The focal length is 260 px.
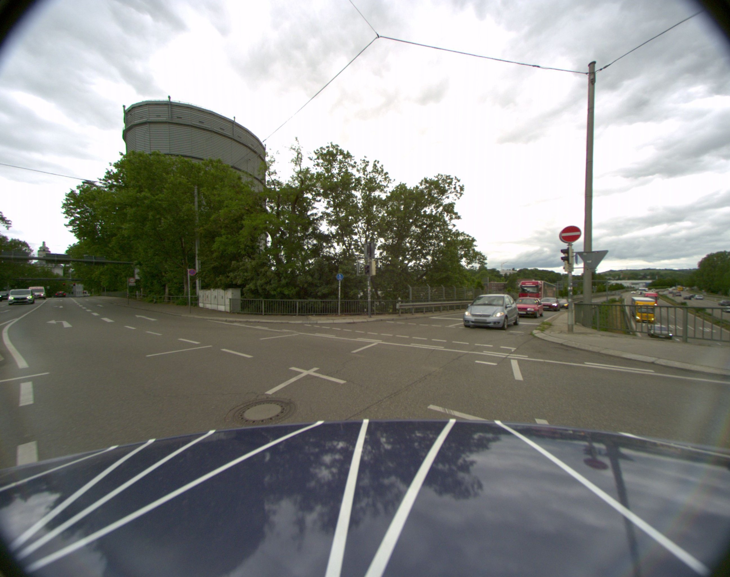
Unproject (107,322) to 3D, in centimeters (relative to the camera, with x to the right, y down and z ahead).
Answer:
(-1460, 173, 1443)

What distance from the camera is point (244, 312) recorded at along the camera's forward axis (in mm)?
17097

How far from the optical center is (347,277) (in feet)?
55.8

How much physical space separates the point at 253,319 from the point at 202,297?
10107 millimetres

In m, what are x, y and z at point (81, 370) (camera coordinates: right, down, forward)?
(-6.31, 1.74, 5.69)

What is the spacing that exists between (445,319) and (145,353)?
584 inches

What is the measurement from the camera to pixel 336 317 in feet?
53.1

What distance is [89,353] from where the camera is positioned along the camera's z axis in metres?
7.25

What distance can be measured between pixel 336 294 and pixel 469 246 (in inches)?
737

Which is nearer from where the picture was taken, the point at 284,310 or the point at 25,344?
the point at 25,344

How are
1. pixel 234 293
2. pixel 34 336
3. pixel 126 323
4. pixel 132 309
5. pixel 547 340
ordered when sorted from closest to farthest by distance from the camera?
pixel 547 340
pixel 34 336
pixel 126 323
pixel 234 293
pixel 132 309

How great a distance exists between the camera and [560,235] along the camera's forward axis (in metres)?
9.44

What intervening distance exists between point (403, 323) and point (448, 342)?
19.4 ft

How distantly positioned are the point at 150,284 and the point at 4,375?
32002 millimetres

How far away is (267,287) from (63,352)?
359 inches

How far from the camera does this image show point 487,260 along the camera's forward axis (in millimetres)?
29419

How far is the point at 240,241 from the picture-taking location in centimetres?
1853

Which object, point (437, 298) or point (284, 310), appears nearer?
point (284, 310)

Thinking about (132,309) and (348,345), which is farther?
(132,309)

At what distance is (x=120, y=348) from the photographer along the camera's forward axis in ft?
26.0

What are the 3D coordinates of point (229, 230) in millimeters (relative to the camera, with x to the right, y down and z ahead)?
(-10287, -4590, 19317)

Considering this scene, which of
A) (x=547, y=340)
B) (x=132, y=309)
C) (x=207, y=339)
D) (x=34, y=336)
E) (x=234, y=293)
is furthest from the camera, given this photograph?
(x=132, y=309)

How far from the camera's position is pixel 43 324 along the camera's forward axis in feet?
44.5
